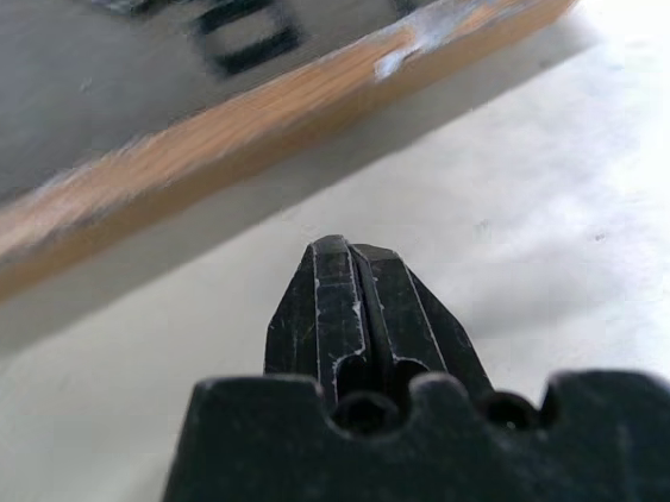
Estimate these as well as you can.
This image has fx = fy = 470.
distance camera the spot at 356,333 Roughly 0.069 meters
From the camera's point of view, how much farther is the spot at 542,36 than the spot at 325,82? Roughly 0.040 meters
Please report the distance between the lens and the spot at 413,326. Roughly 0.071 meters
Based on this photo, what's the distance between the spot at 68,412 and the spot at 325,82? Roughly 0.099 meters
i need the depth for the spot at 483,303 Roughly 0.124 meters
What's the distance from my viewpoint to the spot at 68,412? Roughly 0.108 meters
